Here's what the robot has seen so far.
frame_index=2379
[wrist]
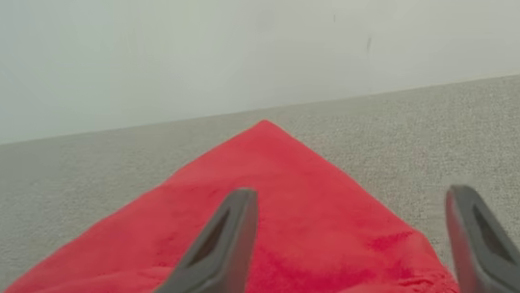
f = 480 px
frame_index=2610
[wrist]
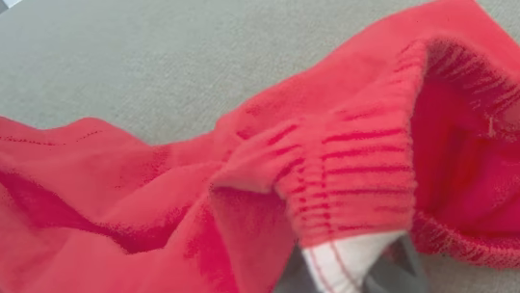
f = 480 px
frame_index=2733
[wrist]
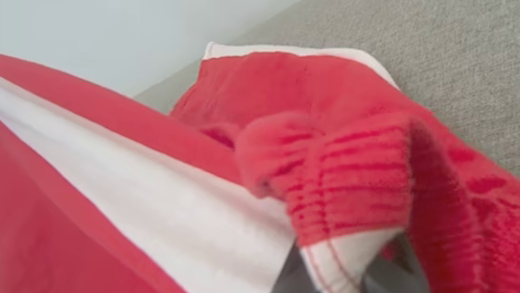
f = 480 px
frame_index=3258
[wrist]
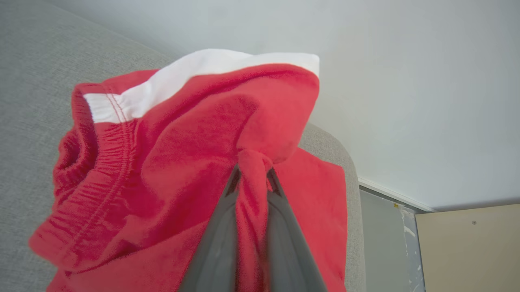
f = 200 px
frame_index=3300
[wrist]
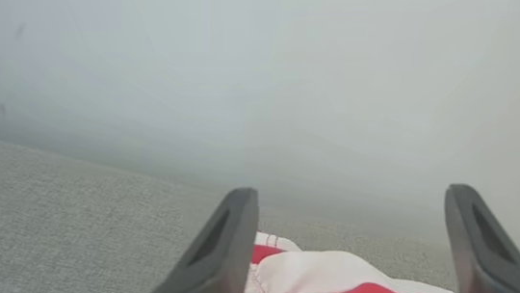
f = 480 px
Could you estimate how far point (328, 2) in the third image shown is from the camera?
31.4 cm
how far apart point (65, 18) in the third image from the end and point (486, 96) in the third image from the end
62.1 cm
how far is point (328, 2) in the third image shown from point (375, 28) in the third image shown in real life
8.3 cm
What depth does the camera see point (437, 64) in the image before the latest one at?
31.2 cm
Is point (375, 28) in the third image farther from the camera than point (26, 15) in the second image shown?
No
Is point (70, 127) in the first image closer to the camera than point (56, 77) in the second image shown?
No
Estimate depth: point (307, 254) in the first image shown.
21.3 cm
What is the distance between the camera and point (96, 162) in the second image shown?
24.1 cm
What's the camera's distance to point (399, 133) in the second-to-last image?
45.8 cm
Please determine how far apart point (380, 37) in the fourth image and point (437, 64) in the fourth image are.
11.0 cm
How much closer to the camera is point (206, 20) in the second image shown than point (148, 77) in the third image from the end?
30.9 cm
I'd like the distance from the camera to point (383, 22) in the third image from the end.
23.9 cm
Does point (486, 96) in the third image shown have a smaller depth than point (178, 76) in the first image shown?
Yes
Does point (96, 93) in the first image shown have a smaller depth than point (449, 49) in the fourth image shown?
No
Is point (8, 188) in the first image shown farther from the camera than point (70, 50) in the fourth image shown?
Yes
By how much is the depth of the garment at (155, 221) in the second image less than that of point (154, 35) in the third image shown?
44.5 cm
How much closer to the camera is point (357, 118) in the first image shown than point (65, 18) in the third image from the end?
30.1 cm
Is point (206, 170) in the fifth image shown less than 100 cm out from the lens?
Yes
